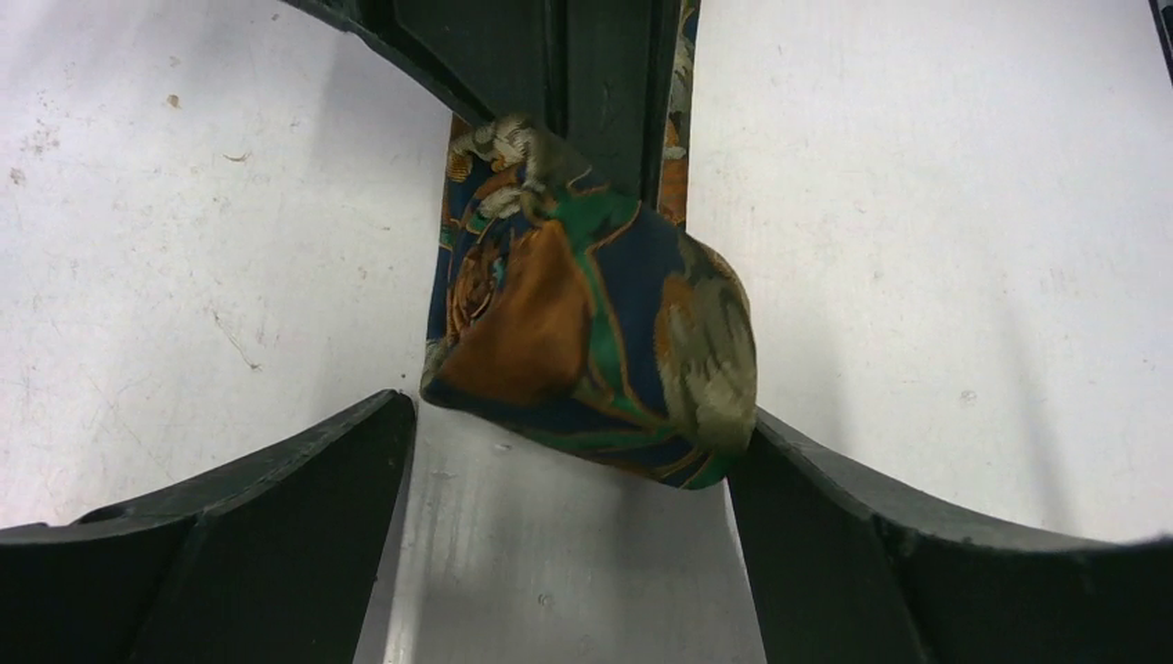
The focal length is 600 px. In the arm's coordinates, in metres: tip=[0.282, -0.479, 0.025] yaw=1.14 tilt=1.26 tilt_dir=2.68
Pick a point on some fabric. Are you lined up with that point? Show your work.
Fabric: at (592, 335)
Where the gripper would land if lowered straight down: (562, 407)
Error right in the image ≈ 0.003 m
Error up in the image ≈ -0.001 m
Image right, in the arm's axes = (cos(yaw), sin(yaw)) = (cos(1.14), sin(1.14)) = (0.418, 0.909)
Image up, in the arm's axes = (-sin(yaw), cos(yaw)) = (-0.909, 0.418)
Move = error right · image right + error up · image up = 0.003 · (0.418, 0.909) + (-0.001) · (-0.909, 0.418) = (0.002, 0.002) m
Target = tip + move = (0.282, -0.479) + (0.002, 0.002) = (0.284, -0.477) m
Length of the move = √(0.002² + 0.002²) = 0.003 m
Lined up (within 0.02 m)? 0.003 < 0.02, so yes
